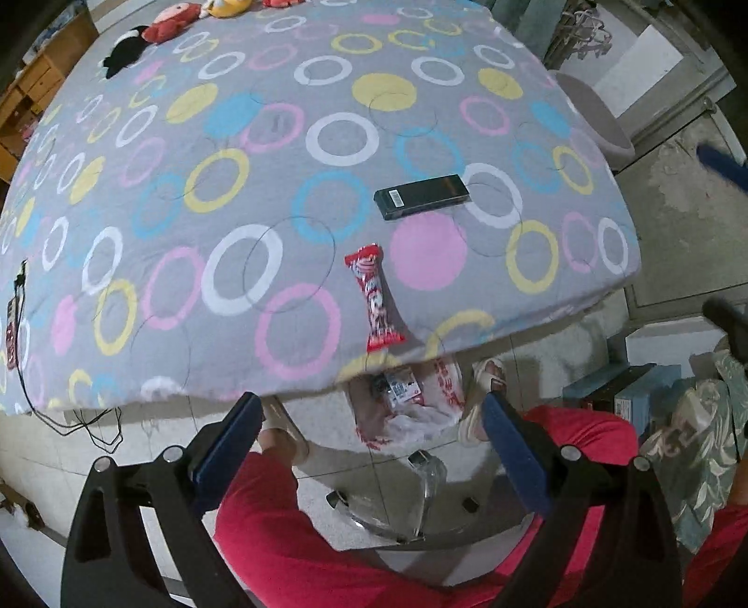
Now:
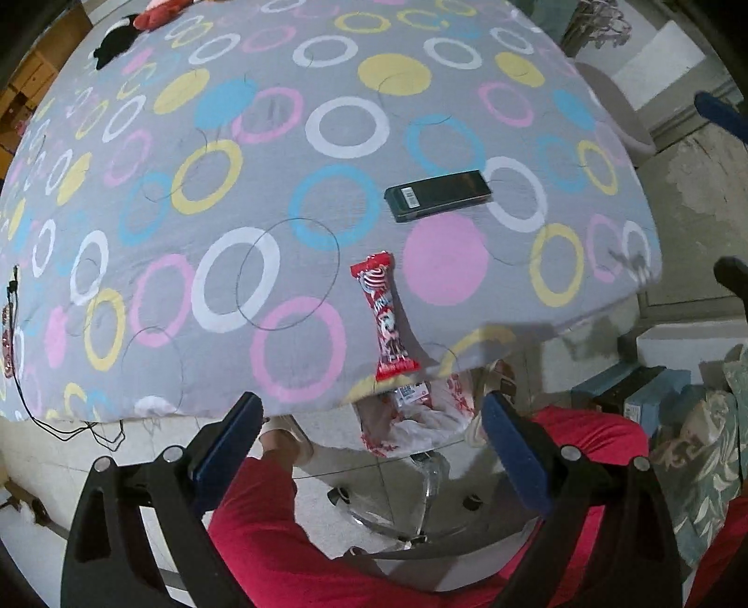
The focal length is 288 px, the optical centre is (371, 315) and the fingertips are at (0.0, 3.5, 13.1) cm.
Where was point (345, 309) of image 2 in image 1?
[340, 294]
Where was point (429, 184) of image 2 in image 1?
[413, 186]
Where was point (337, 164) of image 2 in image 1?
[333, 170]
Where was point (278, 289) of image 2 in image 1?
[280, 277]
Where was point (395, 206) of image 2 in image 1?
[383, 206]
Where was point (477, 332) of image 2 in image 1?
[458, 315]
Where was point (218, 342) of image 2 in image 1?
[224, 324]
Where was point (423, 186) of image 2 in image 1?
[408, 189]
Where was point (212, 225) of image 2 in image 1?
[221, 222]
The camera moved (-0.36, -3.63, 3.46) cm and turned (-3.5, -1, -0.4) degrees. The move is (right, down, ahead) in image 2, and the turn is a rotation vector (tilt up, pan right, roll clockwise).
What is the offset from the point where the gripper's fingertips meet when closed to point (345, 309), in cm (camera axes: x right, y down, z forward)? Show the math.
In image 1: (340, 294)
Lens distortion: small
With the camera's turn undone = (340, 294) rotated by (3.5, 1, 0.4) degrees = (345, 276)
Disparity in y = 276 - 309 = -33 px
Pixels from centre = 276 - 315 = -39 px
Depth = (focal length * move down - pixels from centre * move ahead) / disparity = (288 * (-3.63) - (-39) * 3.46) / (-33) = (-1045.44 - (-134.94)) / (-33) = -910.5 / (-33) = 27.6 cm
Right of the camera = (x - centre x) * depth / focal length = (345 - 371) * 27.6 / 288 = -2.5 cm
Down from the camera = (y - centre y) * depth / focal length = (309 - 315) * 27.6 / 288 = -0.6 cm
Offset = (right, down, depth) - fingertips = (-2.5, -0.6, 27.6) - (0.0, 3.5, 13.1) = (-2.5, -4.1, 14.5) cm
If I closed now, would that point be between the fingertips? no
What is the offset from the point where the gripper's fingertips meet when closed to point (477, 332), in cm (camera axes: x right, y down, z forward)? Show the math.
In image 1: (458, 315)
Lens distortion: small
With the camera's turn undone = (458, 315) rotated by (3.5, 1, 0.4) degrees = (464, 298)
Disparity in y = 298 - 332 = -34 px
Pixels from centre = 298 - 315 = -17 px
Depth = (focal length * move down - pixels from centre * move ahead) / disparity = (288 * (-3.63) - (-17) * 3.46) / (-34) = (-1045.44 - (-58.82)) / (-34) = -986.62 / (-34) = 29.0 cm
Right of the camera: about 11.2 cm
Down from the camera: about 1.8 cm
Offset = (right, down, depth) - fingertips = (11.2, 1.8, 29.0) - (0.0, 3.5, 13.1) = (11.2, -1.7, 15.9) cm
If I closed now, would that point be between the fingertips? no
